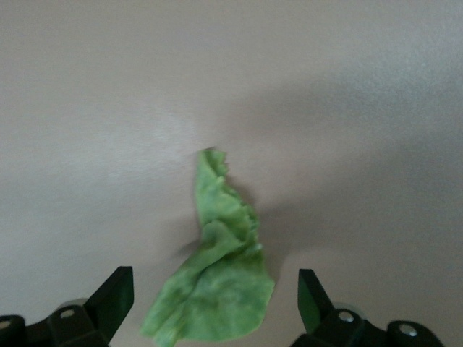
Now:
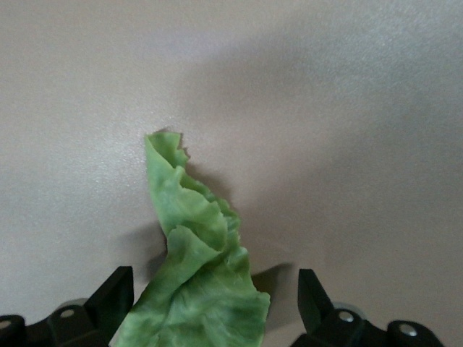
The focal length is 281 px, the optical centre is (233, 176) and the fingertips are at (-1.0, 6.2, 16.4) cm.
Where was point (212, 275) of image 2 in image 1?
[234, 260]
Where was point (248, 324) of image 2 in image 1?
[255, 303]
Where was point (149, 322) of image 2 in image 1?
[180, 291]
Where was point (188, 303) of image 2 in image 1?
[212, 281]
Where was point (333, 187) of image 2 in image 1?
[341, 201]
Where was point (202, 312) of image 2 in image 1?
[219, 291]
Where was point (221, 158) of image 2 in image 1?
[252, 174]
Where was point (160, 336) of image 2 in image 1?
[185, 305]
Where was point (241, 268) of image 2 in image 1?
[257, 259]
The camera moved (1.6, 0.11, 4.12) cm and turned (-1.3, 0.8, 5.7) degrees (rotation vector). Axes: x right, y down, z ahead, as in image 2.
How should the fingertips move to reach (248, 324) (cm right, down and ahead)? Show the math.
In image 1: (255, 303)
Lens distortion: small
With the camera's turn undone = (255, 303) rotated by (1.3, -0.8, -5.7) degrees = (263, 293)
Shift in y = 293 - 324 = -31 px
Pixels from centre = 293 - 176 = 117 px
Depth = (focal length * move down - pixels from centre * move ahead) / shift = (281 * 0.11 - 117 * 4.12) / (-31) = (30.91 - 482.04) / (-31) = -451.13 / (-31) = 14.6 cm
Right of the camera = (x - centre x) * depth / focal length = (248 - 233) * 14.6 / 281 = 0.8 cm
Down from the camera = (y - centre y) * depth / focal length = (324 - 176) * 14.6 / 281 = 7.7 cm
From the fingertips = (right, down, depth) - fingertips = (0.8, 7.7, 14.6) - (-1.0, 6.2, 16.4) = (1.8, 1.5, -1.8) cm
Would closing now pinch that exact spot? maybe
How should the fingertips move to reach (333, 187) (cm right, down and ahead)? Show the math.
In image 1: (341, 201)
Lens distortion: small
With the camera's turn undone = (341, 201) rotated by (1.3, -0.8, -5.7) degrees = (338, 184)
Shift in x = 338 - 333 = 5 px, too small to triangulate
Estimated depth ≈ 14.7 cm
Right of the camera = (x - centre x) * depth / focal length = (333 - 233) * 14.7 / 281 = 5.2 cm
Down from the camera = (y - centre y) * depth / focal length = (187 - 176) * 14.7 / 281 = 0.6 cm
From the fingertips = (right, down, depth) - fingertips = (5.2, 0.6, 14.7) - (-1.0, 6.2, 16.4) = (6.2, -5.6, -1.7) cm
Would closing now pinch that exact spot? no
